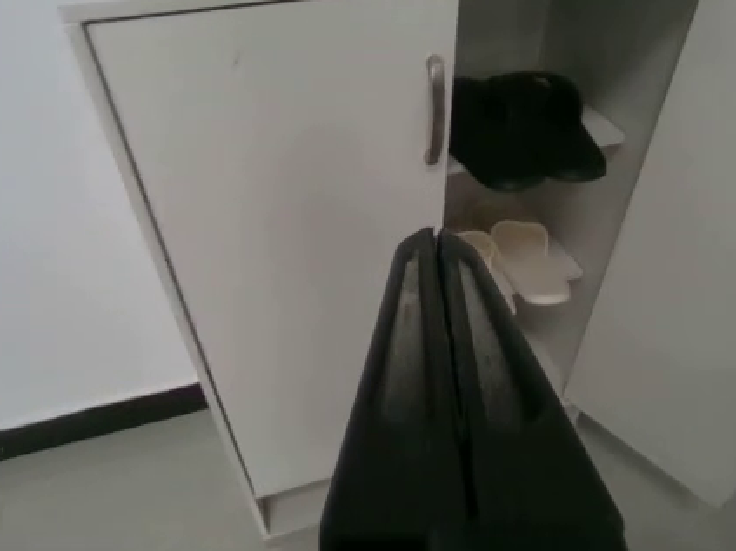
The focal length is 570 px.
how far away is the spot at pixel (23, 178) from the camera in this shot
765 mm
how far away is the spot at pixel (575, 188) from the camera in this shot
829 mm
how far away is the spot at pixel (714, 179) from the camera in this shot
599 mm
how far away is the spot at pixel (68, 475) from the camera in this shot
1062 mm
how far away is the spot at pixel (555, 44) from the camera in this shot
806 mm
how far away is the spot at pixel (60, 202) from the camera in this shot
801 mm
